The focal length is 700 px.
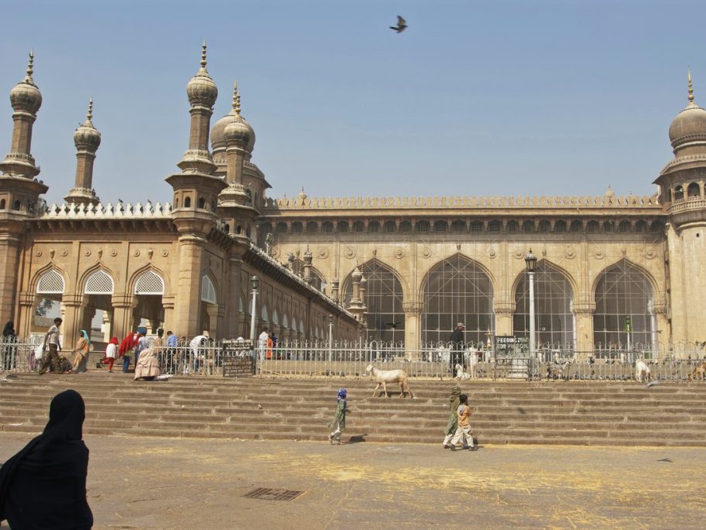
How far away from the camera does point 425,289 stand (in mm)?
40586

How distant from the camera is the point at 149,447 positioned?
9003 mm

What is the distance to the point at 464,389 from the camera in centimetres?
1205

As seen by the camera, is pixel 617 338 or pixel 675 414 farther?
pixel 617 338

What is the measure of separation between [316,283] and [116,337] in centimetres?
2263

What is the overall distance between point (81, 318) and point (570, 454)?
39.5 ft

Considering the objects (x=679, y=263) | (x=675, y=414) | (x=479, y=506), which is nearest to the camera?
(x=479, y=506)

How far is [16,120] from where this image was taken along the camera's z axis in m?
17.4

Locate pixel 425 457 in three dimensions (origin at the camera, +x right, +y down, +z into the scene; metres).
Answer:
(0.88, 2.34, 8.49)

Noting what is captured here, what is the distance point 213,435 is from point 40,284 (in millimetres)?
8719

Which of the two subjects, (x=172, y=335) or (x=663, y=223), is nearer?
(x=172, y=335)

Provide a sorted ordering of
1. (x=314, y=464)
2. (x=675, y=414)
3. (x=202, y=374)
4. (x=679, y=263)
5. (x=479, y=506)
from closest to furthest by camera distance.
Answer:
(x=479, y=506) < (x=314, y=464) < (x=675, y=414) < (x=202, y=374) < (x=679, y=263)

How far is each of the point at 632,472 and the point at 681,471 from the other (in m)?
0.58

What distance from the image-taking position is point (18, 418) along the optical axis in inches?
434

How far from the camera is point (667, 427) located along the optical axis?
34.7ft

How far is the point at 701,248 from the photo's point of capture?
36.0m

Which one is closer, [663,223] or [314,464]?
[314,464]

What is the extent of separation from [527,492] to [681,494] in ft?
4.46

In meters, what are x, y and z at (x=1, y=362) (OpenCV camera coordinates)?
(-7.36, 2.04, 14.76)

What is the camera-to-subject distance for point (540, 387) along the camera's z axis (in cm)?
1215

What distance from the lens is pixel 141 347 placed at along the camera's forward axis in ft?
44.1

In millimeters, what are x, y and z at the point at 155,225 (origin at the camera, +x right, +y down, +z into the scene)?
(-4555, -906, 16227)

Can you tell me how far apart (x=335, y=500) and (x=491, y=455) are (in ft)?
11.8
